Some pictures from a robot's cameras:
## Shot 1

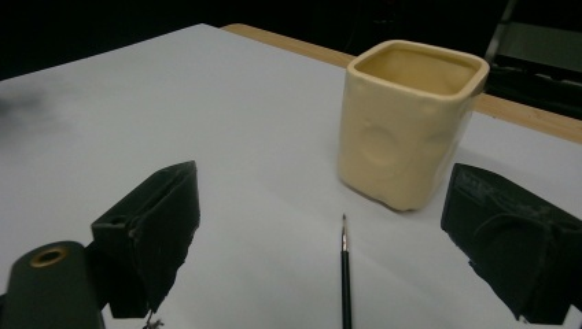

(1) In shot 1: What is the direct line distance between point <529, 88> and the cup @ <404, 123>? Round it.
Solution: 1.99 m.
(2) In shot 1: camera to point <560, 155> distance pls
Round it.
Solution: 0.30 m.
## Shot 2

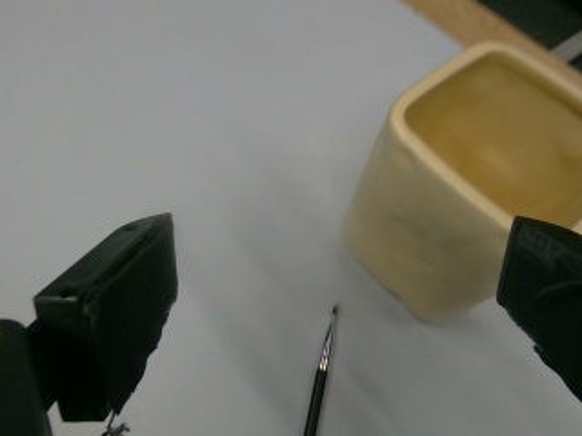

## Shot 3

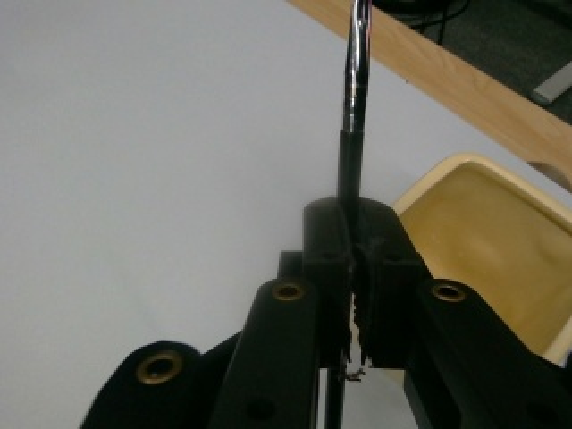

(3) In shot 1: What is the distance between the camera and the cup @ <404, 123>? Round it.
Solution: 0.20 m.
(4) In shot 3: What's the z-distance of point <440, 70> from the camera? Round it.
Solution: 0.41 m.
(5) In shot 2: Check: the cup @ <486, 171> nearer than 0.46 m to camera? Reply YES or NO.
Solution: YES.
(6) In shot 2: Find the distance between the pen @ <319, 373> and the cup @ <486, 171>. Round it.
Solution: 0.14 m.
